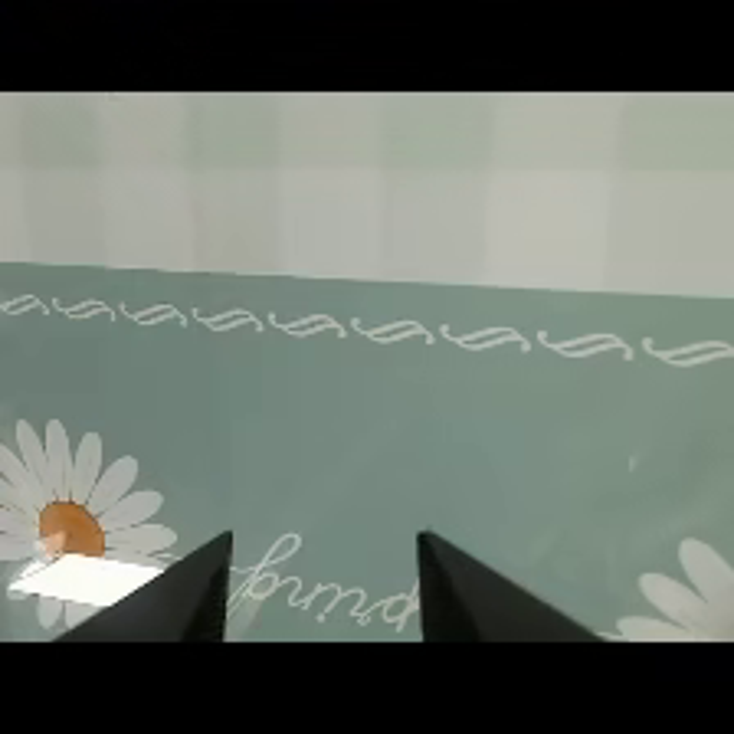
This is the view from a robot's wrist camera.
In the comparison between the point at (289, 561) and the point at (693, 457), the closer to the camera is the point at (693, 457).
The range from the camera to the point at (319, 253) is 30.6 cm.
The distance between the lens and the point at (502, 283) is 28.4 cm.
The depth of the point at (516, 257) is 27.9 cm.
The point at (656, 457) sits 28.4 cm from the camera.
